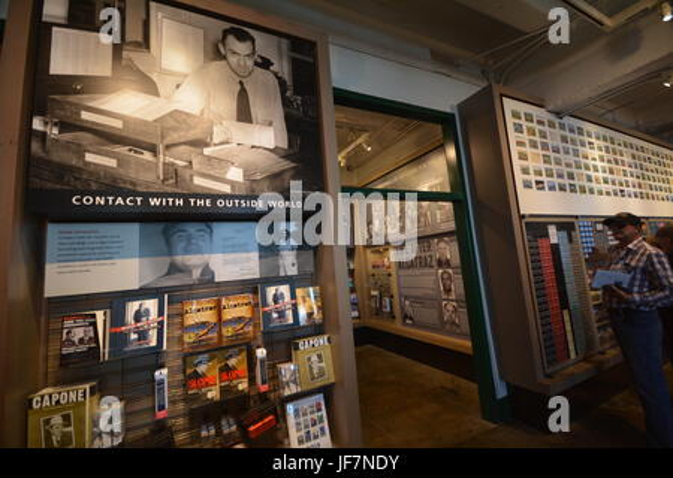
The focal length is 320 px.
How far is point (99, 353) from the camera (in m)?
1.130
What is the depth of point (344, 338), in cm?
132.4
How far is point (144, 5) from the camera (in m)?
1.235
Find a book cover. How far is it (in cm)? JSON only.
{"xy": [62, 416], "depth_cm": 102.8}
